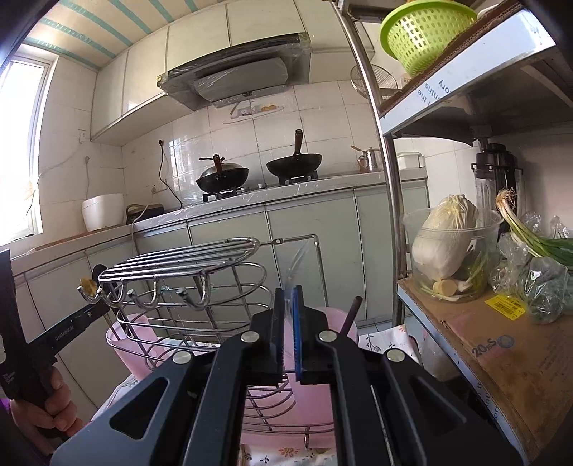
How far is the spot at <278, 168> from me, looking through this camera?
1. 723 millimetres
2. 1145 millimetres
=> 2
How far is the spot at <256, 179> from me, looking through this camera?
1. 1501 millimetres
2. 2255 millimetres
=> 1
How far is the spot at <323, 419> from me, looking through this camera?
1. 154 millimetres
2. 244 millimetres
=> 1
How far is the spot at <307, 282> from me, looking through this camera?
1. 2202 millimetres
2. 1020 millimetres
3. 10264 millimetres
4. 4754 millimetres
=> 2
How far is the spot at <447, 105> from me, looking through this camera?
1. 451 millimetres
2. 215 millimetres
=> 2
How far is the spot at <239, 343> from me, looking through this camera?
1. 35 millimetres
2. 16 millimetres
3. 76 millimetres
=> 3
